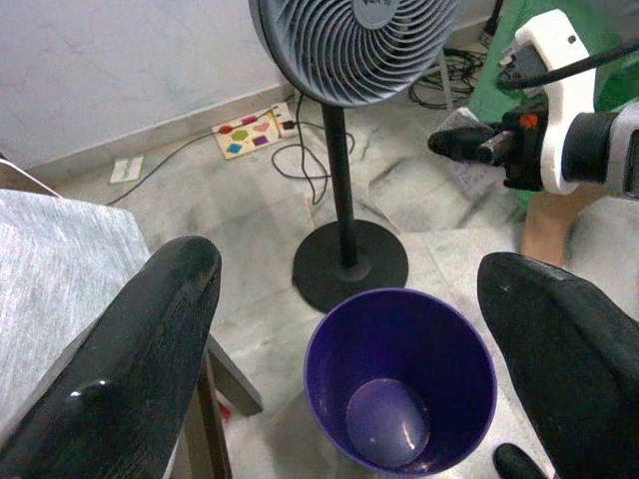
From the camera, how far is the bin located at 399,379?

Approx. 82.1 cm.

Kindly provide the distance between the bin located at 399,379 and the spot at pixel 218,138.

Approx. 96.1 cm.

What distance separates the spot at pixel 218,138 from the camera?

Approx. 135.2 cm.

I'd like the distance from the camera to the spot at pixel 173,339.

Approx. 7.1 cm.

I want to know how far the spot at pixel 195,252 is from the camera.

Approx. 8.9 cm.

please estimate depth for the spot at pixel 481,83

Approx. 106.0 cm.

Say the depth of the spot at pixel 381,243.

Approx. 102.4 cm.

